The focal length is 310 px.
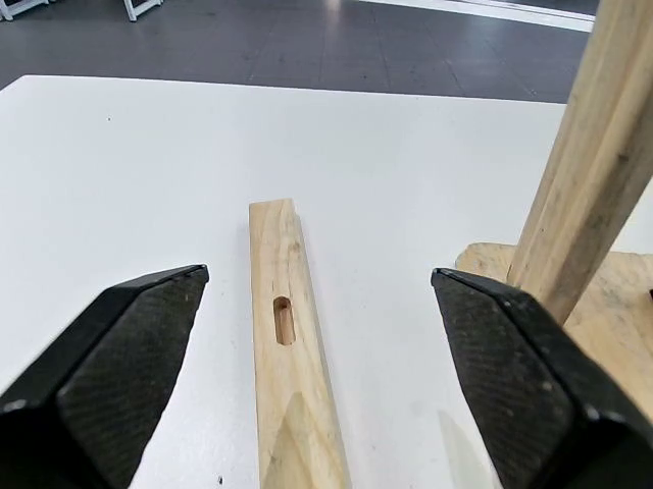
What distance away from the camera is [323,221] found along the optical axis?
0.26 m

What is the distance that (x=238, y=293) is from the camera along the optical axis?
0.698 ft

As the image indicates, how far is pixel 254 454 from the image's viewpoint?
0.15 meters

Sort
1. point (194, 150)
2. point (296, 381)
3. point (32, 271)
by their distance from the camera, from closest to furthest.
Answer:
point (296, 381), point (32, 271), point (194, 150)

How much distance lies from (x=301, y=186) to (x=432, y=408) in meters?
0.21

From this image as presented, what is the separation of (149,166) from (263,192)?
11.7 cm

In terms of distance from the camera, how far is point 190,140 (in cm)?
32.7

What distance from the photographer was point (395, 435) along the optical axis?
0.517 ft

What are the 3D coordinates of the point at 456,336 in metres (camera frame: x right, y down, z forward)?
(0.036, 0.021, 0.086)

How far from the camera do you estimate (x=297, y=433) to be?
0.433 feet

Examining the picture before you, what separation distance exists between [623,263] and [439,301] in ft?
0.65

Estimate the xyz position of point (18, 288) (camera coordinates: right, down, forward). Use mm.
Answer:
(-211, 20, 211)

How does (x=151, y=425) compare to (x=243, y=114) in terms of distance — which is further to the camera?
(x=243, y=114)

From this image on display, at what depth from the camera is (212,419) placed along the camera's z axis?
16.2 centimetres

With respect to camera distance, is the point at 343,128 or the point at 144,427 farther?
the point at 343,128

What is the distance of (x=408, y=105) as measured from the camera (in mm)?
388

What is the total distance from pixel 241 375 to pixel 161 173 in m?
0.21

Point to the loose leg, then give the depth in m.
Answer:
[286,345], 0.157 m
